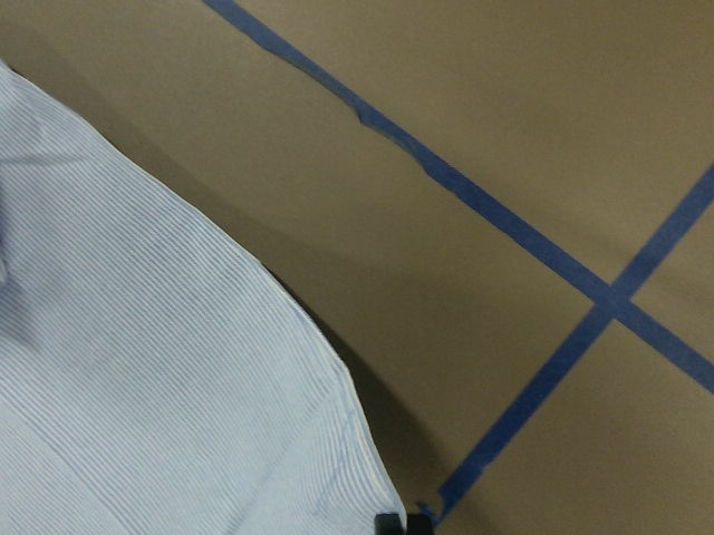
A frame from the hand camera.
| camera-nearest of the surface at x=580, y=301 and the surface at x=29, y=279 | The surface at x=580, y=301 |
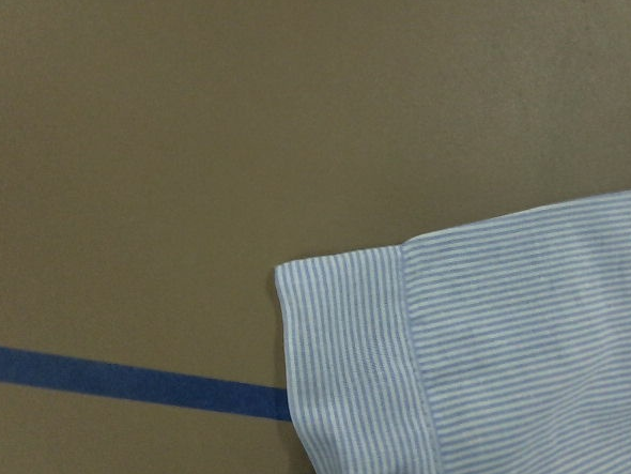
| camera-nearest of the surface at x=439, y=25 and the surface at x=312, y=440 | The surface at x=312, y=440 |
